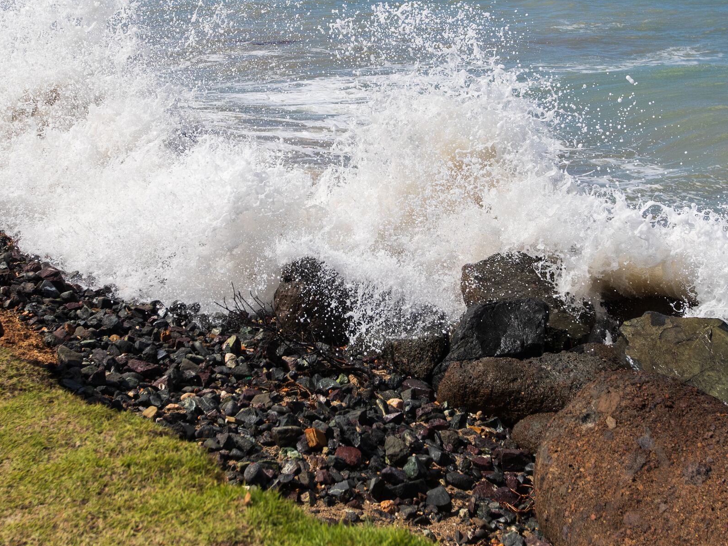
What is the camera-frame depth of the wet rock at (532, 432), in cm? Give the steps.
Edge pixels: (552, 412), (530, 452)
Actual size parallel to the image plane ~ 25.1 cm
Size in pixels = sqrt((552 - 530)**2 + (452 - 412)**2) = 46 px
Focal length ~ 780 px
Depth = focal length * actual size / size in pixels = 780 * 25.1 / 46 = 425.6 cm
